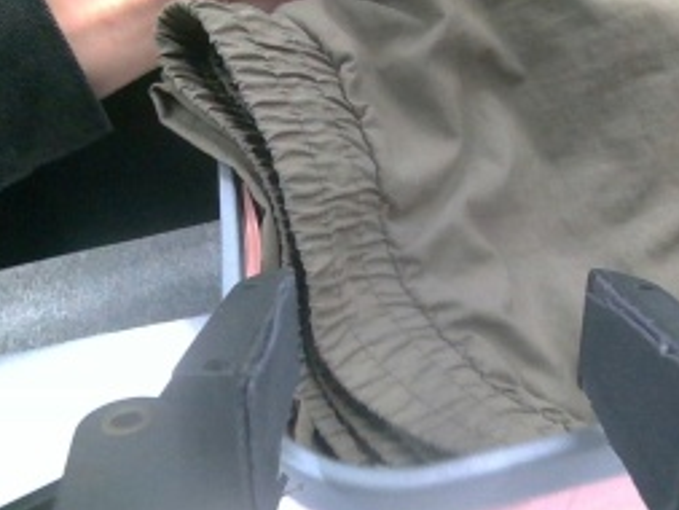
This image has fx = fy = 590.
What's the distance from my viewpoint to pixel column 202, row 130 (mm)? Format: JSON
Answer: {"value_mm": 198}
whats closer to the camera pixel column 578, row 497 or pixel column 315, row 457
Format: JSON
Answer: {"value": "pixel column 315, row 457"}
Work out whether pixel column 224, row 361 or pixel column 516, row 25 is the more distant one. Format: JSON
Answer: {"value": "pixel column 516, row 25"}
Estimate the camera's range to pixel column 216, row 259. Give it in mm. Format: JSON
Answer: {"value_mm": 1357}
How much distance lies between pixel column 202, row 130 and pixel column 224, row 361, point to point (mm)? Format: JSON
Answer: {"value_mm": 137}
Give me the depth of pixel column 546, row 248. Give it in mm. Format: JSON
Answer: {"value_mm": 238}
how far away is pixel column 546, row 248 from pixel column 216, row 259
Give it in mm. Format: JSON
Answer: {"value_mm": 1177}
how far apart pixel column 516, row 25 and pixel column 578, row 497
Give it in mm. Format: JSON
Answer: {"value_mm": 183}
